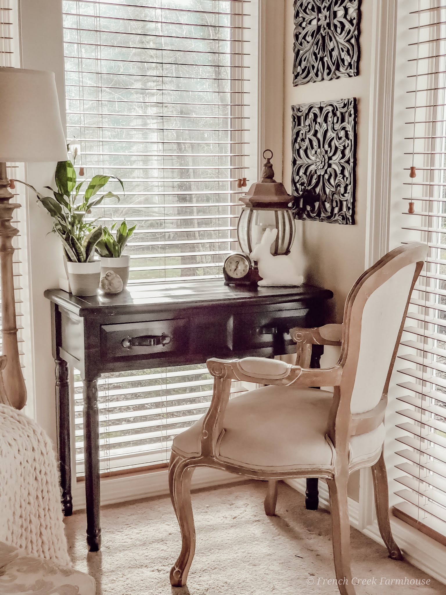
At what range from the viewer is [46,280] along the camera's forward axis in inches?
97.4

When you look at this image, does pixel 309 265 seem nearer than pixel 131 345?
No

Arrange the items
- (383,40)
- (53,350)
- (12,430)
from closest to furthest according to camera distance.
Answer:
(12,430) → (383,40) → (53,350)

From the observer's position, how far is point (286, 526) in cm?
243

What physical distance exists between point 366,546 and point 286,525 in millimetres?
311

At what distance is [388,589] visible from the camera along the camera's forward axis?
2012mm

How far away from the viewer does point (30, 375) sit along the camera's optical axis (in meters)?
2.53

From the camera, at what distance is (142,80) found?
2.60 meters

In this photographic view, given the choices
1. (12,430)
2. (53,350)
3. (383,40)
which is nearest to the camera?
(12,430)

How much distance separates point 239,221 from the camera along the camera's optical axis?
2.60 meters

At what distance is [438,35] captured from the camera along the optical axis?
206 centimetres

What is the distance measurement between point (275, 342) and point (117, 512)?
36.3 inches

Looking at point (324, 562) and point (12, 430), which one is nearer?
point (12, 430)

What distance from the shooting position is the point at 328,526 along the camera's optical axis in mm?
2426

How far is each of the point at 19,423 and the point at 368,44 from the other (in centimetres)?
164

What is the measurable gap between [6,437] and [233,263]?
1227mm

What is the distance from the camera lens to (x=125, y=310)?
2.12m

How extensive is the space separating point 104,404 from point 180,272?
2.06ft

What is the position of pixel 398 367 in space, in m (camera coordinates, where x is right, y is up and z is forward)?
(0.60, -0.24, 2.26)

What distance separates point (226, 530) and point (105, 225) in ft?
4.13

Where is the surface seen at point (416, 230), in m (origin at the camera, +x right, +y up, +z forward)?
(0.65, 0.22, 2.18)

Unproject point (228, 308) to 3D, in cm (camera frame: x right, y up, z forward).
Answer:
(2, -4, 227)

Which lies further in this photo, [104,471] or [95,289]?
[104,471]
